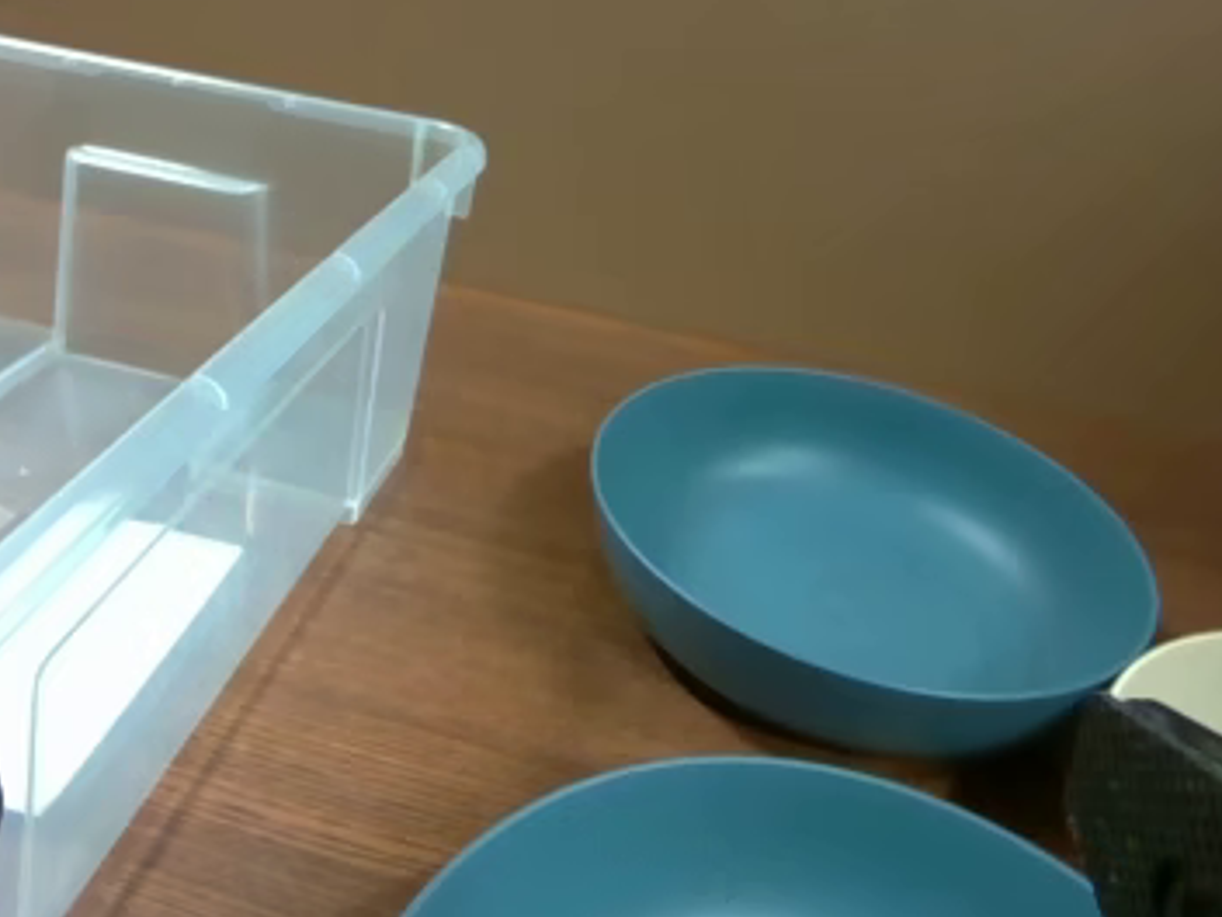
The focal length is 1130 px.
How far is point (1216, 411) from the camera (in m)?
0.597
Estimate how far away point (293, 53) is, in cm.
61.5
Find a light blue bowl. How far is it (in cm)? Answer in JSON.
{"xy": [876, 567], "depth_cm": 45.1}
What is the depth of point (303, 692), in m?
0.352
